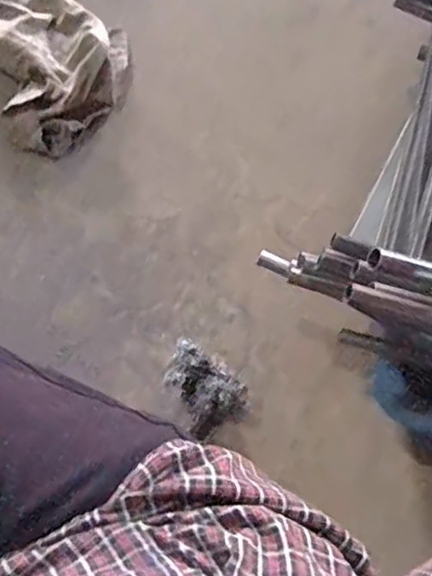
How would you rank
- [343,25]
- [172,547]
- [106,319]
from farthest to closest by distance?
[343,25], [106,319], [172,547]

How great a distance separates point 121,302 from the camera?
91.7 centimetres

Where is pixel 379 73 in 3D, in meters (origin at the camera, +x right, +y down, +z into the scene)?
(0.253, -0.330, 0.971)

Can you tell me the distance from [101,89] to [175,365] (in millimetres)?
455

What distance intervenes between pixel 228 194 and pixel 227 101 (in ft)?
0.548

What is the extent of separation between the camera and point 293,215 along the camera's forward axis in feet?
3.030

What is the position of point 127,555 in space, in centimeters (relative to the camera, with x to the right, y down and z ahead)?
(-5.5, 16.5, 36.7)

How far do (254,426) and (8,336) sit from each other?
0.389 metres

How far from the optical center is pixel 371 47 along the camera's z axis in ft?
3.237

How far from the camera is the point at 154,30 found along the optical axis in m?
1.043

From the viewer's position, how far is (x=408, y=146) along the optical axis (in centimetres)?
72.3

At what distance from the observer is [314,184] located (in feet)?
3.086

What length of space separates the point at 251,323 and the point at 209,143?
1.007ft

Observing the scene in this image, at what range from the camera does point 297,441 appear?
853mm

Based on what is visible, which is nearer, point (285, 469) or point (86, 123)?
point (285, 469)

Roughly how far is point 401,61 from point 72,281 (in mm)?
605

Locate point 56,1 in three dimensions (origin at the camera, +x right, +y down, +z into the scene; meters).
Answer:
(-0.259, -0.463, 1.021)

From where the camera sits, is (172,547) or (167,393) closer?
(172,547)

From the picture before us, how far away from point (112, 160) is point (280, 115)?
279mm

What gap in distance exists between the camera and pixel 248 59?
3.394 feet

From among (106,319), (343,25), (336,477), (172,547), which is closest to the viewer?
(172,547)

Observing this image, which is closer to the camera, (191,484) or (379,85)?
(191,484)

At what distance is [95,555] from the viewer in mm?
374
